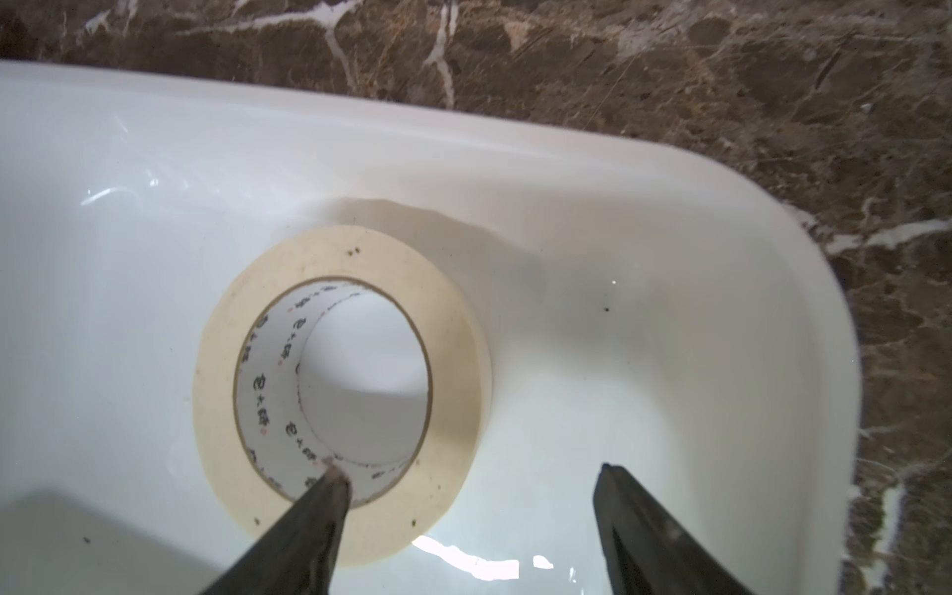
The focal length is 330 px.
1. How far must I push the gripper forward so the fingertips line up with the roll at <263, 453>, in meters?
0.028 meters
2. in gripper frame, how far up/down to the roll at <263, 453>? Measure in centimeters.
Down by 2.3 centimeters
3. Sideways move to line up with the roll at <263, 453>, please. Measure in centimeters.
Left by 8.4 centimeters
